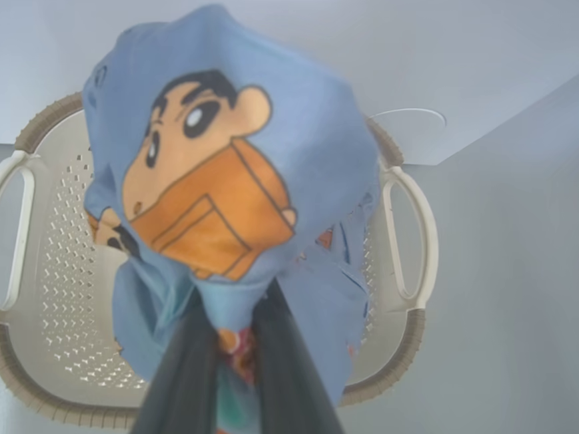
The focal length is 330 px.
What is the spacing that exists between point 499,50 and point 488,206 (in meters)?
0.23

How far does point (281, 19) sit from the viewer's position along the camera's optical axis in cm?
18.9

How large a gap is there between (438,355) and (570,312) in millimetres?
179

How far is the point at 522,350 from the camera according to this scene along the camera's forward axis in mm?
383

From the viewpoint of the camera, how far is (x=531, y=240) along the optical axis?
1.388 feet

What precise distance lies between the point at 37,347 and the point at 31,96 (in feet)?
0.62

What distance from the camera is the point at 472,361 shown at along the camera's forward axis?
36.6cm

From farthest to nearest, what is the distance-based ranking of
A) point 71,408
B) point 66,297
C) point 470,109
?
point 470,109, point 66,297, point 71,408

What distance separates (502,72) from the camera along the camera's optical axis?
260mm

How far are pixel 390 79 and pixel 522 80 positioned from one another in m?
0.11

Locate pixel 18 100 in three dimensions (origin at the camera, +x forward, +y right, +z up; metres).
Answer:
(0.230, -0.220, 0.095)

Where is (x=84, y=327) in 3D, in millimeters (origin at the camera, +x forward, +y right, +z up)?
(236, -158, -86)

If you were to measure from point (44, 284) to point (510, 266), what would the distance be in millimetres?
465

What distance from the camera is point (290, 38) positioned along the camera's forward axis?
20.6 centimetres

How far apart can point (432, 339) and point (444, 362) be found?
0.079ft

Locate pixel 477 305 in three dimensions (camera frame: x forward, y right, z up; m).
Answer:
(0.384, 0.202, -0.095)

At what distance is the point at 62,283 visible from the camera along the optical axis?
22.2 centimetres

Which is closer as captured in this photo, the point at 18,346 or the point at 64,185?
the point at 18,346

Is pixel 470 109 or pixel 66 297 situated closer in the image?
pixel 66 297

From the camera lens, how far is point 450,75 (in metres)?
0.26

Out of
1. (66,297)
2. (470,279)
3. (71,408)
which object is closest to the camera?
(71,408)

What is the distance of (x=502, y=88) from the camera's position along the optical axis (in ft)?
0.92

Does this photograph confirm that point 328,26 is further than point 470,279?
No
